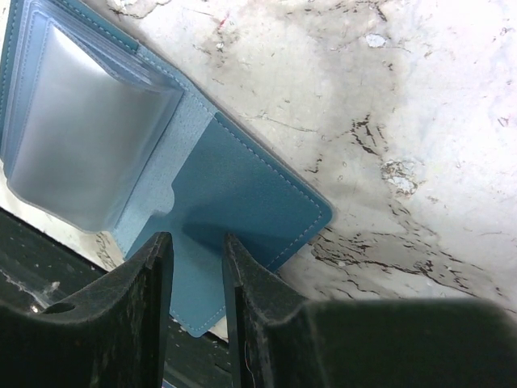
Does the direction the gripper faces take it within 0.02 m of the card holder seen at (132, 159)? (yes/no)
No
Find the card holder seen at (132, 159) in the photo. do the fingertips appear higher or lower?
Lower
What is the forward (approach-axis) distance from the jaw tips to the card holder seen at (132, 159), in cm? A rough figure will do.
3 cm
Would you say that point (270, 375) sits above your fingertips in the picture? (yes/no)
No
